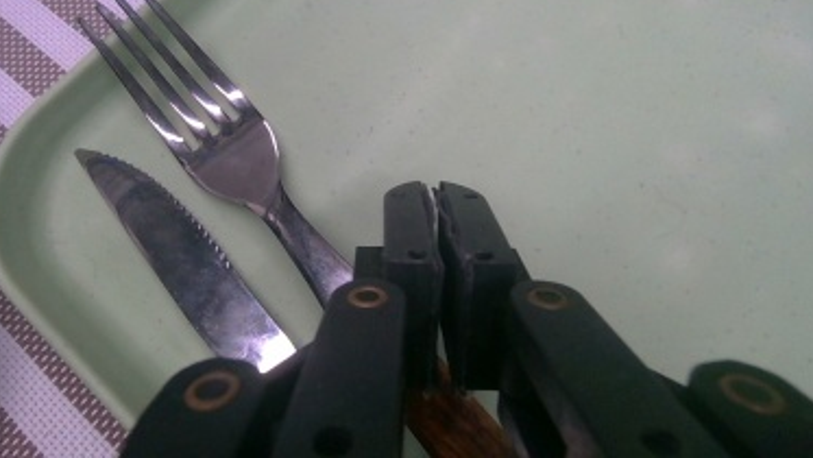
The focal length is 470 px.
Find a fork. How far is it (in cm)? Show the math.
Position in the image: (229, 158)
Edges: (188, 174), (260, 113)
Apparent span = √((260 - 188)² + (174 - 113)²) = 94 px
Real span ≈ 2.5 cm
Depth = focal length × real span / apparent span = 470 × 2.5 / 94 = 12.5 cm
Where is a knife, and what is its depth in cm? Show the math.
Position in the image: (236, 326)
Edges: (158, 272), (208, 234)
Apparent span = √((208 - 158)² + (272 - 234)²) = 63 px
Real span ≈ 1.5 cm
Depth = focal length × real span / apparent span = 470 × 1.5 / 63 = 11.2 cm
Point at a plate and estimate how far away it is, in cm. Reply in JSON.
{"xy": [593, 79], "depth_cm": 12.9}
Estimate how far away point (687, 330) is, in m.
0.11
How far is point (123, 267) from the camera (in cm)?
11.8
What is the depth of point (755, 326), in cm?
10.9
